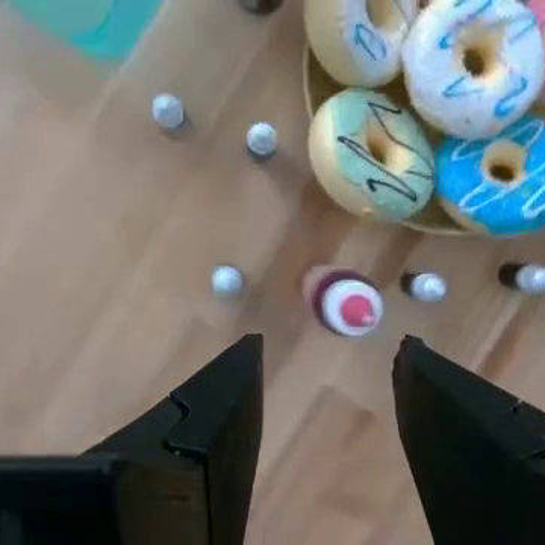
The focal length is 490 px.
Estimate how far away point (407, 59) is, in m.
0.276
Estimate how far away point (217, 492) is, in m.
0.062
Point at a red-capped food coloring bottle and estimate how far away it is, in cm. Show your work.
Pixel: (341, 294)
Endpoints: (318, 316), (369, 280)
Size in the image = sqrt((369 - 318)^2 + (316 - 280)^2) = 62 px
Real size: about 3.1 cm
Depth = focal length * real size / size in the image = 490 * 3.1 / 62 = 24.5 cm
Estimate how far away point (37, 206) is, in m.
0.309
